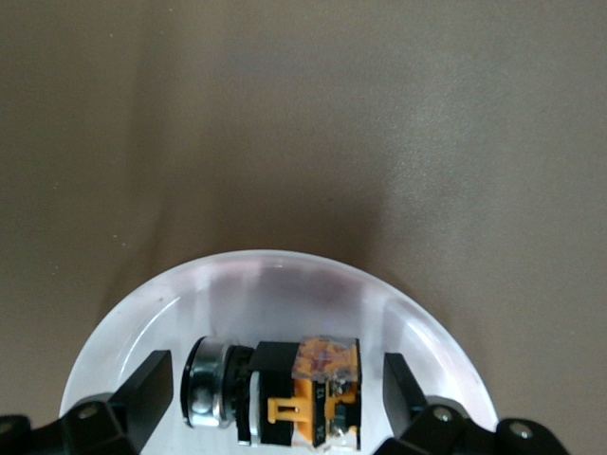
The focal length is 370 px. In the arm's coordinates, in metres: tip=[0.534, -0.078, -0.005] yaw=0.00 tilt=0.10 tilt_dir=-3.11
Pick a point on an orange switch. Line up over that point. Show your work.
Orange switch: pixel (313, 392)
Spot straight below the gripper: (281, 362)
Offset right in the image: about 0.017 m
Offset up in the image: about 0.007 m (as if seen from straight overhead; perspective puts the point's pixel below the landing spot)
Image right, in the arm's axes = (cos(yaw), sin(yaw)) = (cos(0.00), sin(0.00)) = (1.000, 0.000)
Image up, in the arm's axes = (-sin(yaw), cos(yaw)) = (0.000, 1.000)
Move = offset right * image right + offset up * image up = 0.017 * (1.000, 0.000) + 0.007 * (0.000, 1.000) = (0.017, 0.007) m
Goal = tip + move = (0.534, -0.078) + (0.017, 0.007) = (0.551, -0.071) m
Distance to move = sqrt(0.017^2 + 0.007^2) = 0.018 m
Lined up already (within 0.02 m)? 0.018 < 0.02, so yes
